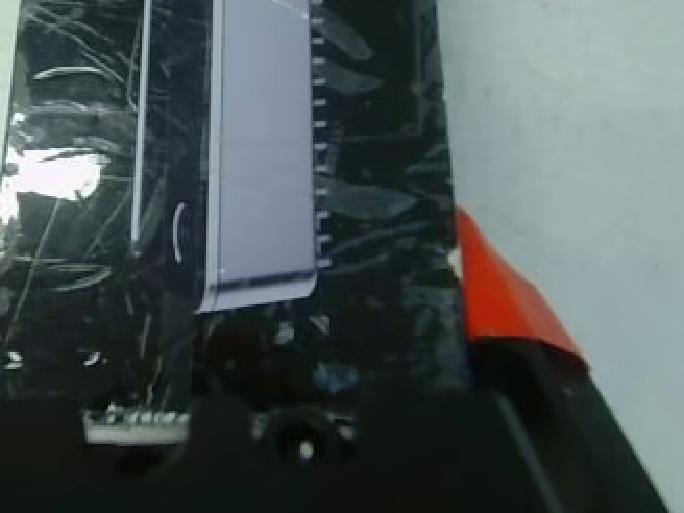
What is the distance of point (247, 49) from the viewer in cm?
10.2

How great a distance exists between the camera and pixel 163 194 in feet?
0.30

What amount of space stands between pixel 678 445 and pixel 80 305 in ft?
0.44

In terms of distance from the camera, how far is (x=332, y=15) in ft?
0.35

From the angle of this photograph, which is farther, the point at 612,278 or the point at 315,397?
the point at 612,278

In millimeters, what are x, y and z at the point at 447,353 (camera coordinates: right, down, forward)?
(15, 14, 94)

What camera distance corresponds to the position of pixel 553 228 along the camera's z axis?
160 mm

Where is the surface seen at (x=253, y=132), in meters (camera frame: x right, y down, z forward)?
(-0.014, -0.020, 0.099)

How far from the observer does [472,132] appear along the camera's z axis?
0.530 ft

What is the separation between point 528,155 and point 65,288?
0.384ft

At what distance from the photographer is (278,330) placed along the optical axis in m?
0.09

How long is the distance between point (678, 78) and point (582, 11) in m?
0.03

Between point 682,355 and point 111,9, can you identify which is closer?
point 111,9

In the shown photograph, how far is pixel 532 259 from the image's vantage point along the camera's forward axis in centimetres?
15.7

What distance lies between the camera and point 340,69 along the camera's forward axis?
0.341 feet

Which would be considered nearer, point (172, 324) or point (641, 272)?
point (172, 324)

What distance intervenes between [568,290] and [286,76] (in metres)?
0.09

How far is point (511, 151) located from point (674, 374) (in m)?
0.06

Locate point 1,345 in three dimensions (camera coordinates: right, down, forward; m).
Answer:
(-0.048, 0.013, 0.082)

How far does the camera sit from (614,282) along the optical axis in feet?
0.52
